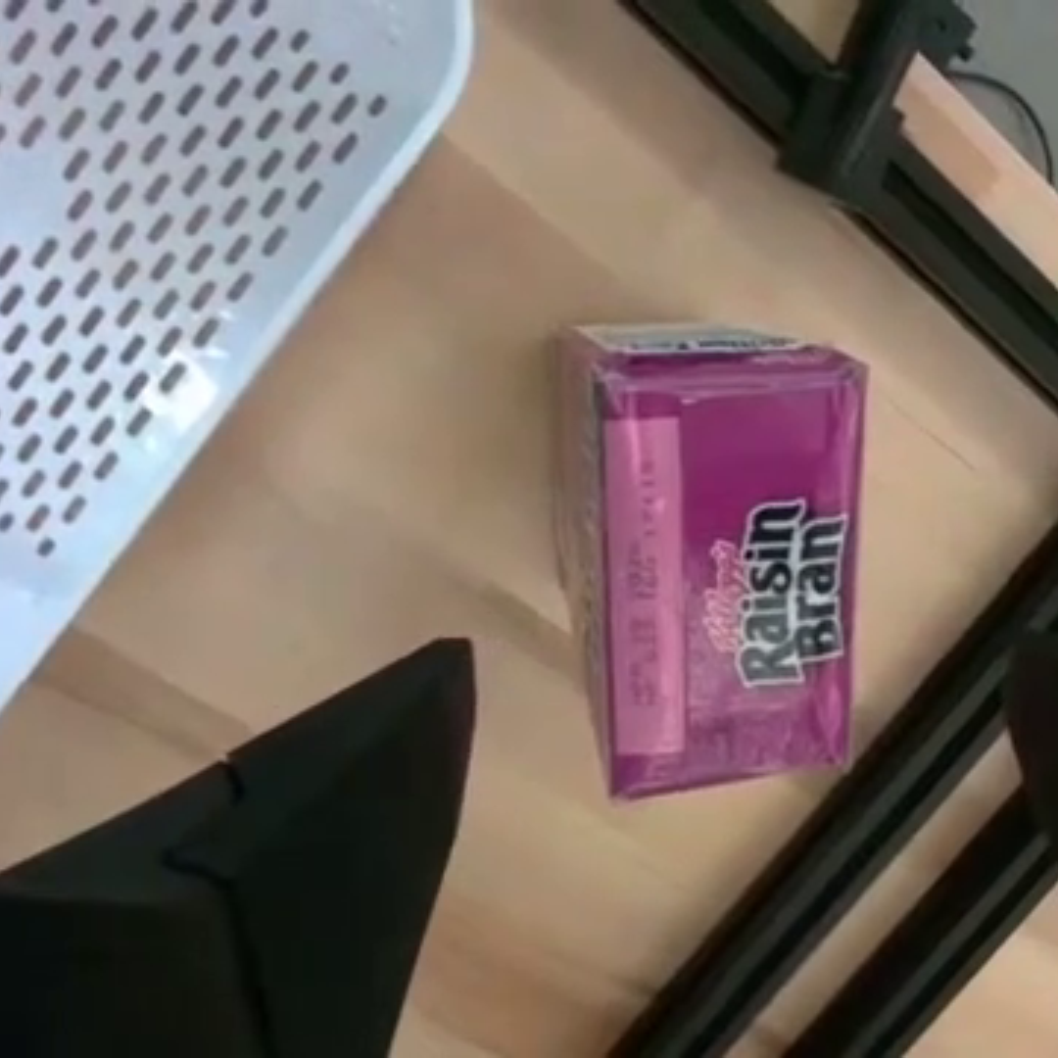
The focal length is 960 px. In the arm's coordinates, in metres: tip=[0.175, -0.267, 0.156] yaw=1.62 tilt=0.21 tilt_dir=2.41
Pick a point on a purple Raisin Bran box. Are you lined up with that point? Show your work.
Purple Raisin Bran box: at (709, 409)
Spot straight below the gripper: (702, 591)
Offset right in the picture: about 0.001 m
Offset up in the picture: about 0.028 m
Picture right, in the arm's axes = (cos(yaw), sin(yaw)) = (cos(1.62), sin(1.62)) = (-0.049, 0.999)
Picture up, in the arm's axes = (-sin(yaw), cos(yaw)) = (-0.999, -0.049)
Move = offset right * picture right + offset up * picture up = 0.001 * (-0.049, 0.999) + 0.028 * (-0.999, -0.049) = (-0.028, 0.000) m
Target = tip + move = (0.175, -0.267) + (-0.028, 0.000) = (0.147, -0.267) m
Length of the move = sqrt((-0.028)^2 + 0.000^2) = 0.028 m
Lined up (within 0.02 m)? 0.028 >= 0.02, so no
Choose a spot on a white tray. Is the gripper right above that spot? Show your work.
White tray: at (69, 186)
Spot straight below the gripper: (702, 591)
Offset right in the picture: about -0.134 m
Offset up in the picture: about 0.073 m
Picture right, in the arm's axes = (cos(yaw), sin(yaw)) = (cos(1.62), sin(1.62)) = (-0.049, 0.999)
Picture up, in the arm's axes = (-sin(yaw), cos(yaw)) = (-0.999, -0.049)
Move = offset right * picture right + offset up * picture up = -0.134 * (-0.049, 0.999) + 0.073 * (-0.999, -0.049) = (-0.066, -0.137) m
Target = tip + move = (0.175, -0.267) + (-0.066, -0.137) = (0.109, -0.404) m
Length of the move = sqrt((-0.066)^2 + (-0.137)^2) = 0.152 m
Lined up (within 0.02 m)? 0.152 >= 0.02, so no
